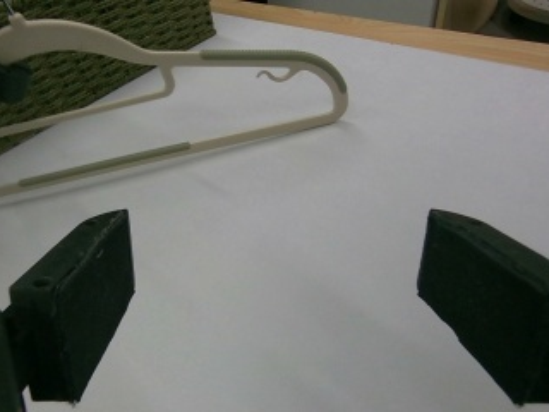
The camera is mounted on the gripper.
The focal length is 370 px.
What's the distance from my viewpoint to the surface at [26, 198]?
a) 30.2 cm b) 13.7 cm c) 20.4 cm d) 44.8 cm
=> a)
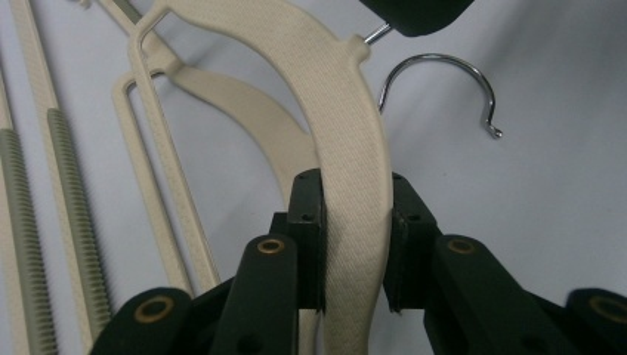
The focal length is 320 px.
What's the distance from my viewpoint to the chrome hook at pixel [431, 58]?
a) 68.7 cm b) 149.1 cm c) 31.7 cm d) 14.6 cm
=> d)
